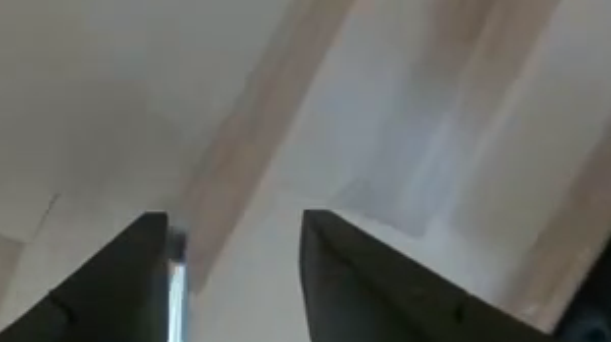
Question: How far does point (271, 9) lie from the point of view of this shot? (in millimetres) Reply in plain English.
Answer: From the lens, point (271, 9) is about 111 mm away.

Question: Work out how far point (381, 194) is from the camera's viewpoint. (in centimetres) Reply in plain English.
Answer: The camera sees point (381, 194) at a depth of 13.8 cm.

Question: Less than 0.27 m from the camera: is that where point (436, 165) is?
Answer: yes

